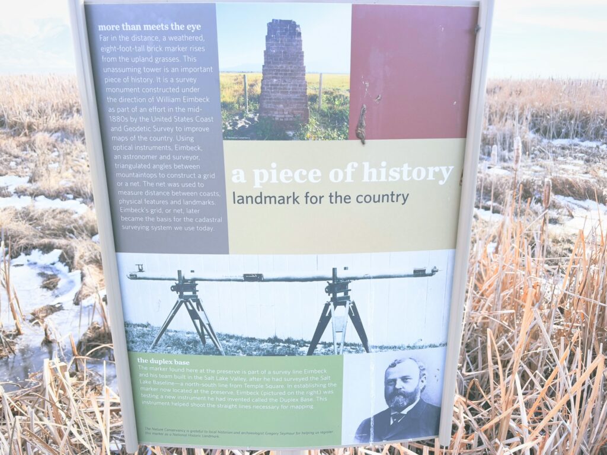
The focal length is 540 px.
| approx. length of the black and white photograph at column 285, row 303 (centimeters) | 59.0 |
